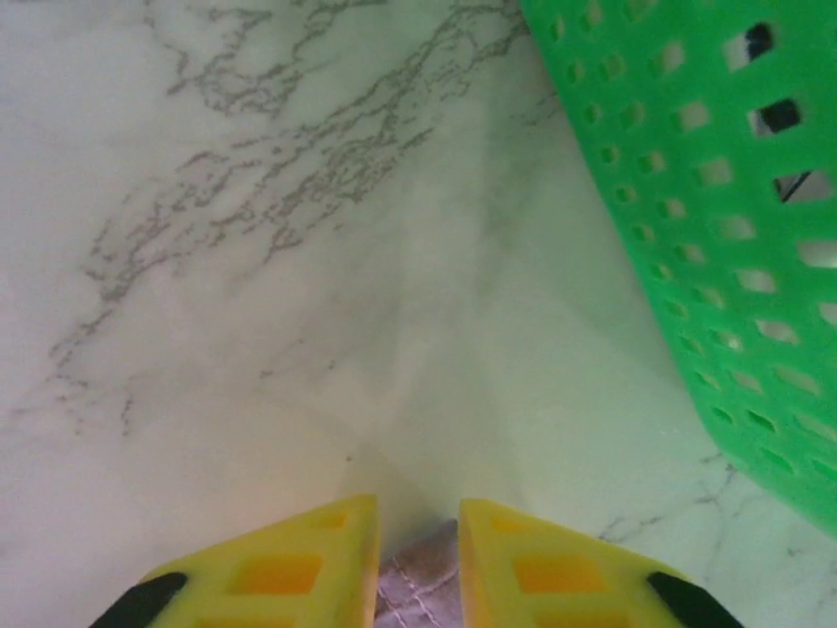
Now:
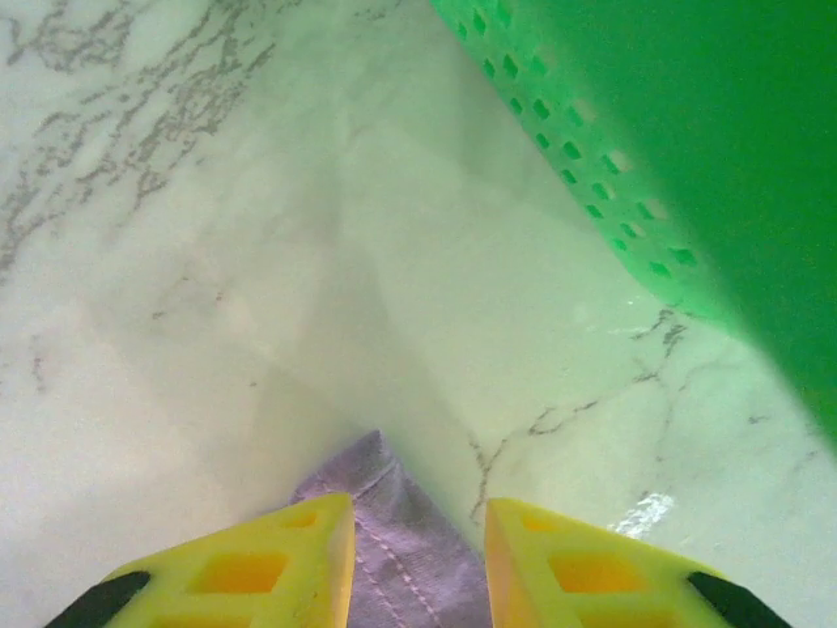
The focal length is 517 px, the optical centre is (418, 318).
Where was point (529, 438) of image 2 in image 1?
hidden
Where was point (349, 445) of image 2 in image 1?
[429, 531]
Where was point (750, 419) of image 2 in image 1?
[788, 551]
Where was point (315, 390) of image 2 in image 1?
[407, 472]
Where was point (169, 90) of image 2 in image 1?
[322, 152]
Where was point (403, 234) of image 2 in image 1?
[517, 332]
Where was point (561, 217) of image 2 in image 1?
[659, 340]
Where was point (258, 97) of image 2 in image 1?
[407, 175]
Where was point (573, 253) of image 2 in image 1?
[663, 374]
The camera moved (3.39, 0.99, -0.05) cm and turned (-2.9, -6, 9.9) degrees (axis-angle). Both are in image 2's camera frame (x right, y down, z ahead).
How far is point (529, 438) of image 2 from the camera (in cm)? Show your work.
In image 1: hidden, so can't triangulate
Depth by eye ≈ 10.8 cm
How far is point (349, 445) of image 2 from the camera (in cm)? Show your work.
In image 1: (429, 531)
Lens distortion: small
Without the rotation = (429, 531) rotated by (2.9, 6, -9.9) degrees = (517, 494)
Shift in x = 517 − 349 = 168 px
Pixels from centre = 517 − 418 = 99 px
Depth = (focal length × move right − pixels from centre × move ahead) ÷ shift = (517 × 3.39 − 99 × (-0.05)) ÷ 168 = (1752.63 − (-4.95)) ÷ 168 = 1757.58 ÷ 168 = 10.5 cm
